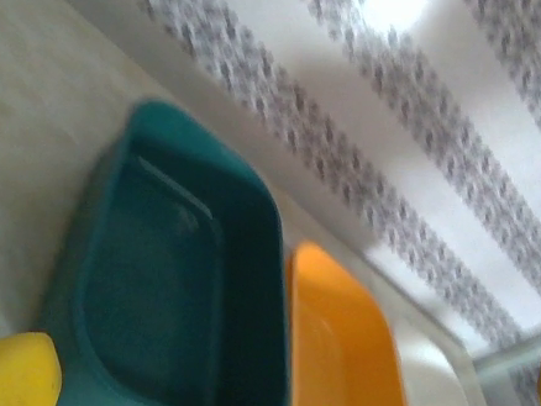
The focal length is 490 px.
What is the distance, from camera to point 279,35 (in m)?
0.522

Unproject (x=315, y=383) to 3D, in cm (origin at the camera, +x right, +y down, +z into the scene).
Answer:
(4.3, 17.0, 46.4)

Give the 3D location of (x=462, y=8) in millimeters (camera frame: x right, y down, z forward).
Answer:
(204, -208, 497)

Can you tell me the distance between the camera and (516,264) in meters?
0.774

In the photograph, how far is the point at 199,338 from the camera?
0.377 m

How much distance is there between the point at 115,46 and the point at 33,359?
0.465 metres

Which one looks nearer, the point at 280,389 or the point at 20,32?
the point at 280,389

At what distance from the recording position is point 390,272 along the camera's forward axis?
2.572 ft

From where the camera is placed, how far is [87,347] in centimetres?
22.7

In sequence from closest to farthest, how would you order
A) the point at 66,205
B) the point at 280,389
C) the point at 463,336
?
the point at 280,389 < the point at 66,205 < the point at 463,336

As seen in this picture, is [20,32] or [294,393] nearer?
[294,393]

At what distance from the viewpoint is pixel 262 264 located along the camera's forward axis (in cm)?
41.1

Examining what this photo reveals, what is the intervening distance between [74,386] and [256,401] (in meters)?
0.129

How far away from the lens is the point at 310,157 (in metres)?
0.632

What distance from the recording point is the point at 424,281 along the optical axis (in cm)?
80.2

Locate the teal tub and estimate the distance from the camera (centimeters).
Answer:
(179, 317), 37.4 centimeters

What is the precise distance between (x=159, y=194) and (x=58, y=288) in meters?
0.174

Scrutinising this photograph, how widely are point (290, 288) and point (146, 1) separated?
32.8 centimetres
